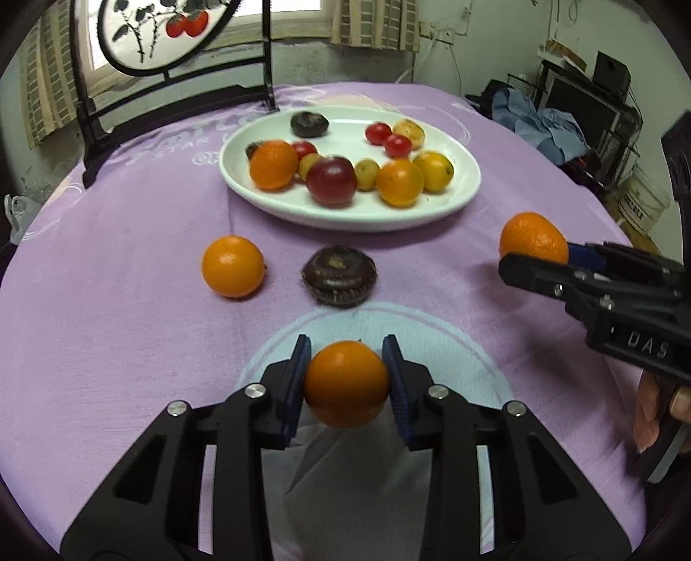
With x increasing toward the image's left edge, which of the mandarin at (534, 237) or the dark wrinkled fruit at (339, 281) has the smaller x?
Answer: The mandarin.
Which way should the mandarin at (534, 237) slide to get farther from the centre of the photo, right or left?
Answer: Right.
